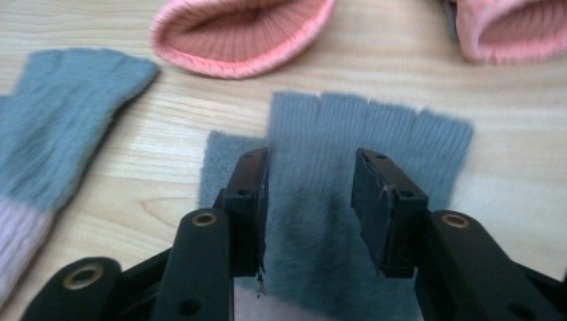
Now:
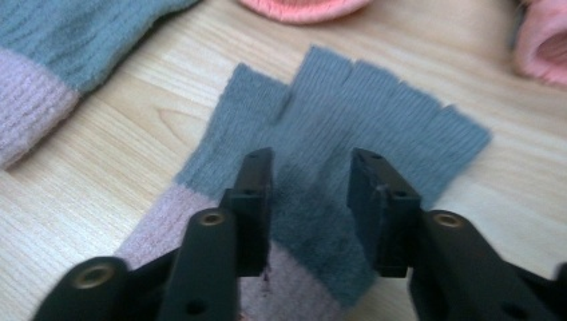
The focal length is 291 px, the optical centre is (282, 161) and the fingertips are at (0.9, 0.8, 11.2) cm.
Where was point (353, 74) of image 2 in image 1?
[323, 107]
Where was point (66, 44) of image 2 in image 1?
[25, 167]
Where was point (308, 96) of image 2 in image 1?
[288, 143]
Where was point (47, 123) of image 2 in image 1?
[23, 258]
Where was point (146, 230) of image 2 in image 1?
out of view
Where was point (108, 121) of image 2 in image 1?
[91, 231]
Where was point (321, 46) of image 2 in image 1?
[283, 90]
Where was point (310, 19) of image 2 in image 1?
[265, 68]
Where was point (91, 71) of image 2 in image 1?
[59, 186]
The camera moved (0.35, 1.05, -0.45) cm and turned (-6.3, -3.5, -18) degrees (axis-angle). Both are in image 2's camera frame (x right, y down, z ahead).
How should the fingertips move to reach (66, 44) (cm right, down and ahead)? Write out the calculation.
In image 1: (25, 167)
Lens distortion: small
Without the rotation = (25, 167) rotated by (6.3, 3.5, 18) degrees = (66, 61)
Parallax in y = 61 - 44 = 17 px
Pixels from centre = 61 - 161 = -100 px
Depth = (focal length * move down - pixels from centre * move ahead) / parallax = (291 * 1.05 - (-100) * (-0.45)) / 17 = (305.55 - 45) / 17 = 260.55 / 17 = 15.3 cm
Right of the camera ≈ -11.5 cm
Down from the camera ≈ -6.2 cm
From the fingertips = (right, down, depth) - fingertips = (-11.5, -6.2, 15.3) - (0.9, 0.8, 11.2) = (-12.4, -7.0, 4.1) cm
Would the fingertips close on that exact spot? no
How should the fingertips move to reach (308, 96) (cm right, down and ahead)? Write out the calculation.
In image 1: (288, 143)
Lens distortion: small
Without the rotation = (288, 143) rotated by (6.3, 3.5, 18) degrees = (316, 117)
Parallax in y = 117 - 96 = 21 px
Pixels from centre = 117 - 161 = -44 px
Depth = (focal length * move down - pixels from centre * move ahead) / parallax = (291 * 1.05 - (-44) * (-0.45)) / 21 = (305.55 - 19.8) / 21 = 285.75 / 21 = 13.6 cm
Right of the camera = (x - centre x) * depth / focal length = (308 - 282) * 13.6 / 291 = 1.2 cm
Down from the camera = (y - centre y) * depth / focal length = (96 - 161) * 13.6 / 291 = -3.0 cm
From the fingertips = (right, down, depth) - fingertips = (1.2, -3.0, 13.6) - (0.9, 0.8, 11.2) = (0.3, -3.8, 2.4) cm
Would the fingertips close on that exact spot? no
